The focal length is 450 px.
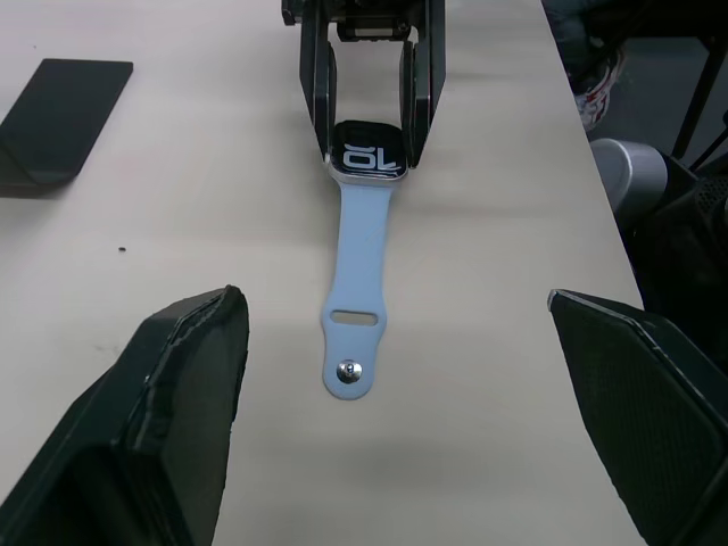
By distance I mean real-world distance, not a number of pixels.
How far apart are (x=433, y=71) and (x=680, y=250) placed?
0.715 feet

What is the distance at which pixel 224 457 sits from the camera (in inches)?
3.15

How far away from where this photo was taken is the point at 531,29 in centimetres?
31.7

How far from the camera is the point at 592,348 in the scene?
8.3 cm

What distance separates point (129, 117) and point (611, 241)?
26.7cm

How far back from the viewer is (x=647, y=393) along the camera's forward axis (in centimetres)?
6.8

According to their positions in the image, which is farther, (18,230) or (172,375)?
(18,230)

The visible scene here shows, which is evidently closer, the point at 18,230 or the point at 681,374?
the point at 681,374

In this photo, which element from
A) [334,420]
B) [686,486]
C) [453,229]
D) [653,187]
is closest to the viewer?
[686,486]

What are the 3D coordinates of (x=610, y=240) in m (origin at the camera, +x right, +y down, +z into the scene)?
(0.121, -0.015, 0.211)

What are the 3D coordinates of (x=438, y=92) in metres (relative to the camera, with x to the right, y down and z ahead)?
(0.034, -0.077, 0.192)

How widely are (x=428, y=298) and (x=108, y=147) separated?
0.19 metres

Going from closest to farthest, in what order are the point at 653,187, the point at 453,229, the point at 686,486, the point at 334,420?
the point at 686,486 → the point at 334,420 → the point at 453,229 → the point at 653,187

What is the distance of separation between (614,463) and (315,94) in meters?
0.17

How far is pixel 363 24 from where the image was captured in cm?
21.1

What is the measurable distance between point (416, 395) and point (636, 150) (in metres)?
0.31

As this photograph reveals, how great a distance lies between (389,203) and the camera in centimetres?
21.5

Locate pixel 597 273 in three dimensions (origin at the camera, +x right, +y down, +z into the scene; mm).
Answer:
(108, 1, 199)

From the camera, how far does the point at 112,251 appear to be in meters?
0.20

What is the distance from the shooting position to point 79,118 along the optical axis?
0.808 ft

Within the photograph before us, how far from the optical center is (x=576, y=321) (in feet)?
0.28

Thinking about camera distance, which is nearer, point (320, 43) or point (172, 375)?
point (172, 375)

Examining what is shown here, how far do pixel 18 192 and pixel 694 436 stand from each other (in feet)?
0.91
